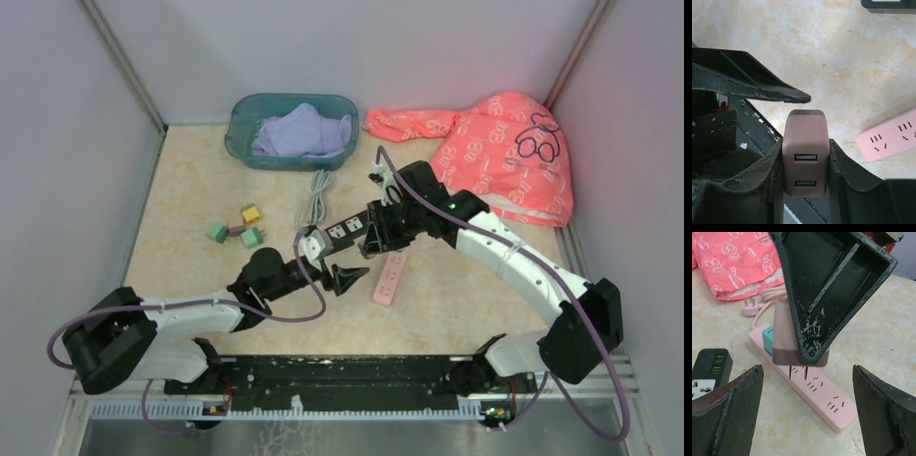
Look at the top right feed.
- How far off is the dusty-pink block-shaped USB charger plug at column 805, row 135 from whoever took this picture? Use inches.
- 4 inches
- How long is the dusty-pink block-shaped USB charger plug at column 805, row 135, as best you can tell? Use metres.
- 0.05 metres
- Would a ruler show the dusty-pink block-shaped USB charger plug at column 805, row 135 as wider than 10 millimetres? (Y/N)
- Y
